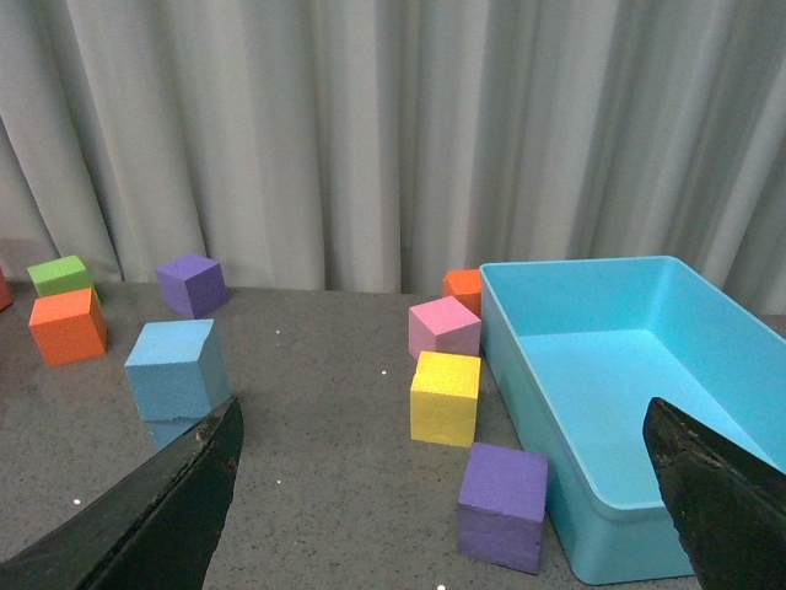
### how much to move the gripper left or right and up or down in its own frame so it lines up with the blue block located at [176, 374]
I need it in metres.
The gripper should go 0.182 metres to the left and 0.174 metres down.

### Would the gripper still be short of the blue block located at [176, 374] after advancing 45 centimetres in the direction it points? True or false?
false

